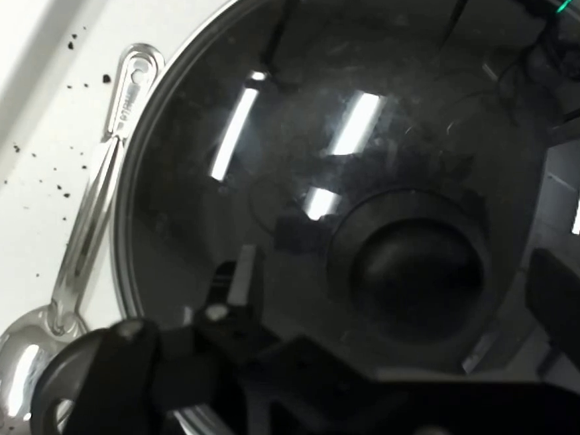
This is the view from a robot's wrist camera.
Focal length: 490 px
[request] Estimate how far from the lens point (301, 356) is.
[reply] 9.4 centimetres
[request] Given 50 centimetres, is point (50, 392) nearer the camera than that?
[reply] Yes
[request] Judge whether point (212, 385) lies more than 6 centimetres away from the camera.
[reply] Yes
